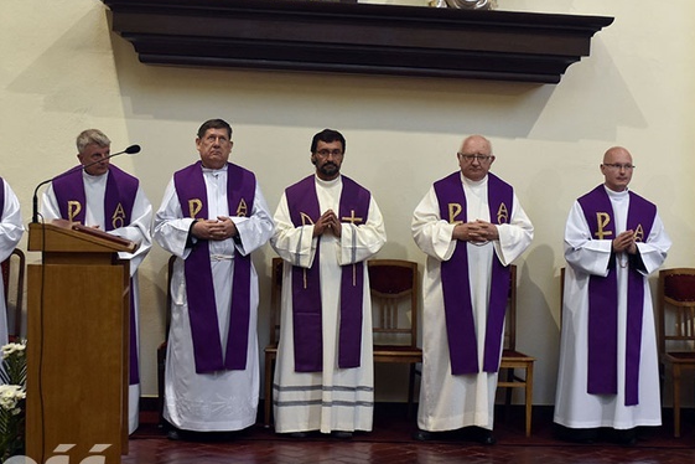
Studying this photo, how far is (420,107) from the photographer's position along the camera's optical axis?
26.4 ft

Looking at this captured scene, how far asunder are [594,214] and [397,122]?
1.55 meters

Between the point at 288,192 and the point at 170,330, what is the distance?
3.74ft

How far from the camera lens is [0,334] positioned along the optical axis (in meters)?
7.10

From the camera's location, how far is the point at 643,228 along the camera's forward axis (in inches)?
290

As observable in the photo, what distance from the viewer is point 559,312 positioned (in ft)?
26.7

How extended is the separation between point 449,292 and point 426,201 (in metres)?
0.61

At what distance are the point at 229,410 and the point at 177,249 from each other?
3.37 feet

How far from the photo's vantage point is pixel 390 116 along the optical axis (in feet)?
26.3

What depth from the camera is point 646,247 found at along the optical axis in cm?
720

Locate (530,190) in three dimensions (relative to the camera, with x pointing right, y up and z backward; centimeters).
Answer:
(130, 29, -808)

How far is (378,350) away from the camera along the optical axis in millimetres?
7482

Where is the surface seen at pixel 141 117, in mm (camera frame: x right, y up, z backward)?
(-1399, 780, -7883)

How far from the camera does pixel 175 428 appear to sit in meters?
7.15

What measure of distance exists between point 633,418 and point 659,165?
1.95 meters

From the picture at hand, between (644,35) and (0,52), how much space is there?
4475 mm

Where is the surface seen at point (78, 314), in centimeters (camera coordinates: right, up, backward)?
(-115, -35, -493)

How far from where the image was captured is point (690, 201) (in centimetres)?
819
